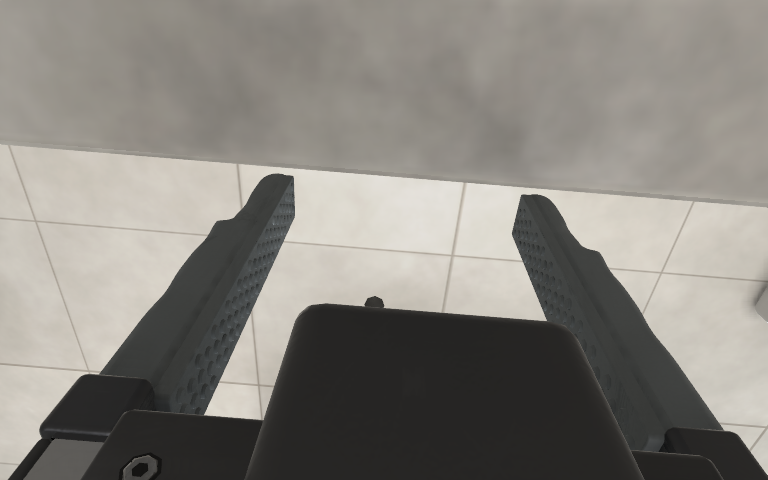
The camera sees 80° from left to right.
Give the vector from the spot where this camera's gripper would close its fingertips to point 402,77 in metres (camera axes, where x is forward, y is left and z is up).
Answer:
(0.025, 0.000, 0.056)

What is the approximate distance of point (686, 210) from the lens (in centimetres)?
121.2

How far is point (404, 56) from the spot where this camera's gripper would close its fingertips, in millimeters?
66

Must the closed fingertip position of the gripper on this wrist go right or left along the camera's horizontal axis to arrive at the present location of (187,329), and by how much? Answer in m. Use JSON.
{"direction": "left", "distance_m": 0.047}

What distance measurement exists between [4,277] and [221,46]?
5.485 ft

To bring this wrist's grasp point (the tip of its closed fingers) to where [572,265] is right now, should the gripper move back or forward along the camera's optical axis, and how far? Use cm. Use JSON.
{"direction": "back", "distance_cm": 4.5}

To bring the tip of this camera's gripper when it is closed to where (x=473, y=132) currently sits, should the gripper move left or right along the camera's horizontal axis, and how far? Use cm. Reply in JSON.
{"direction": "right", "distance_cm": 3.2}

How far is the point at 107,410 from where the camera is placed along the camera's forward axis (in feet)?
0.23

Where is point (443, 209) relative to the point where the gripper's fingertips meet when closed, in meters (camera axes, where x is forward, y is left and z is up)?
(1.073, -0.153, 0.070)

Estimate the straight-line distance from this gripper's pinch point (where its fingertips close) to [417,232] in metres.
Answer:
1.12

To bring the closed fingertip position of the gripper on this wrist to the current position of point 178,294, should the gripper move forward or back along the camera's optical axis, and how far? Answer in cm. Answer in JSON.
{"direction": "back", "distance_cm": 6.7}

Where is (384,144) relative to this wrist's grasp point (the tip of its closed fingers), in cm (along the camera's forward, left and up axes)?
(4.0, 0.8, 3.1)

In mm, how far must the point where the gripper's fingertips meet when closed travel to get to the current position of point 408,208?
1080

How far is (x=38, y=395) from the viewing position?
5.554ft

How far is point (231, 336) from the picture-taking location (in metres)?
0.11

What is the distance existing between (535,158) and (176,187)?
1.22 metres

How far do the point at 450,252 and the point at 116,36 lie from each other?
1.17 m

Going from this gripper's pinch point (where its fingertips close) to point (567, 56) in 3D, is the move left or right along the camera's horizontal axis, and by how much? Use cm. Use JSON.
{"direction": "right", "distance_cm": 6.7}

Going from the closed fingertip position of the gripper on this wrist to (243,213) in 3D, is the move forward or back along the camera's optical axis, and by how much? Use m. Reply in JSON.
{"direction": "back", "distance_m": 0.033}

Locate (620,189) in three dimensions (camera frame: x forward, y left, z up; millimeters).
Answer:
(215, -111, 24)
